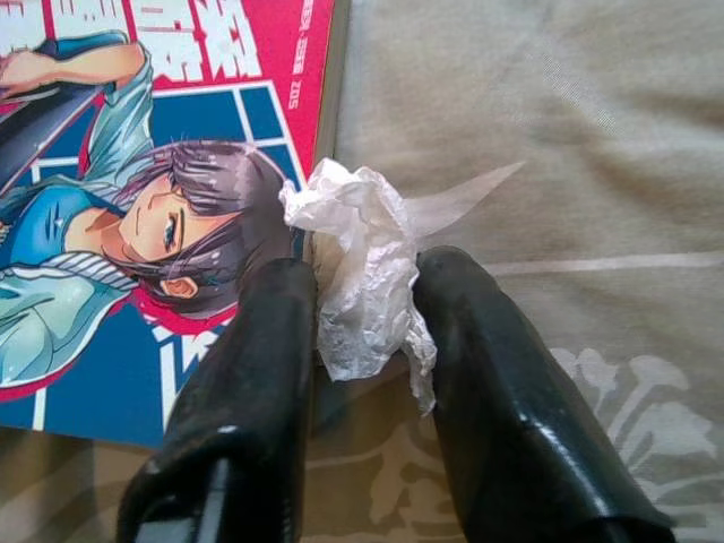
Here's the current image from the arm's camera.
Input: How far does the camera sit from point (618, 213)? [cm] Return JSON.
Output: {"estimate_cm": 10.5}
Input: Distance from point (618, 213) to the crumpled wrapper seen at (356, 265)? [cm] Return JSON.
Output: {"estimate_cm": 6.1}
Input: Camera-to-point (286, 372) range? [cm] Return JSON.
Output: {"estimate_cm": 6.4}
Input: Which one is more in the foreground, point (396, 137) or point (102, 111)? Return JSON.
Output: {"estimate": "point (396, 137)"}
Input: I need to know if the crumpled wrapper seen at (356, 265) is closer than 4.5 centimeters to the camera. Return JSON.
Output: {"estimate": false}
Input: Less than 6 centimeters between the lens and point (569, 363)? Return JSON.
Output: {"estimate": false}
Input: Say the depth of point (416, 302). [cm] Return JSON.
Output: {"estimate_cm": 10.2}
